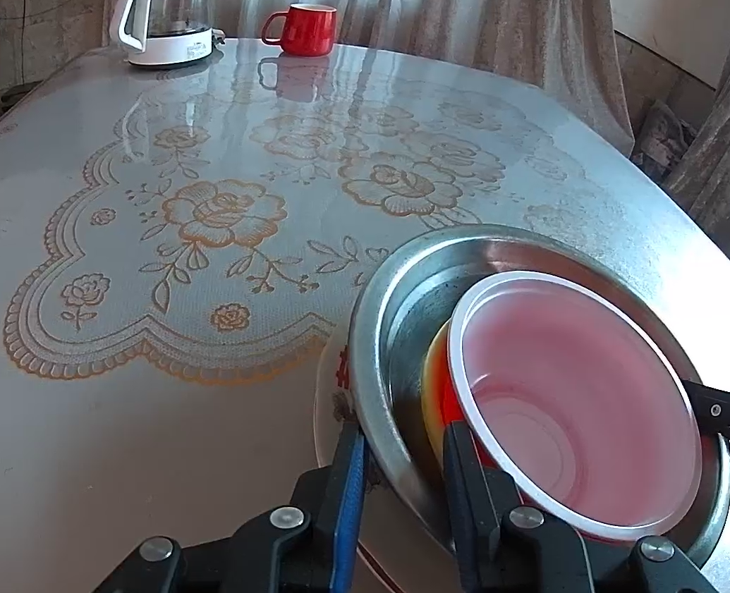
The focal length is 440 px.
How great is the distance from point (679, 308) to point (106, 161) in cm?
54.3

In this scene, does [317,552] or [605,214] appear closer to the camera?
[317,552]

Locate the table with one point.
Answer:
(18,462)

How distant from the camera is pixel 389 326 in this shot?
0.146 metres

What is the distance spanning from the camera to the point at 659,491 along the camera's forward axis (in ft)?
0.409

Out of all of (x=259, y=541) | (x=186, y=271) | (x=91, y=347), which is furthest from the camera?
(x=186, y=271)

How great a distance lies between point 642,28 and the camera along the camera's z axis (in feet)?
5.859

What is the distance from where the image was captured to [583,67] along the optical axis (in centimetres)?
160.5

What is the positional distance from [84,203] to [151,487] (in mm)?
233

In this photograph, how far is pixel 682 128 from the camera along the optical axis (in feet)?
6.348

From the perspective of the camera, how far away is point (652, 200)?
1.693ft

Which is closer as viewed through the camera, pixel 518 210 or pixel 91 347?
pixel 91 347

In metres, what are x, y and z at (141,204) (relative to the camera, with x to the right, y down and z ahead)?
(-0.167, -0.069, 0.288)

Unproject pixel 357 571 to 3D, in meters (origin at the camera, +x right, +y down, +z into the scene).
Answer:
(-0.005, 0.109, 0.148)

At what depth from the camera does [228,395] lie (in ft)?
0.641

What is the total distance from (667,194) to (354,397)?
102.46 inches

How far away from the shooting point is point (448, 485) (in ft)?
0.298

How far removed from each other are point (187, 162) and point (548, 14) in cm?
176.2
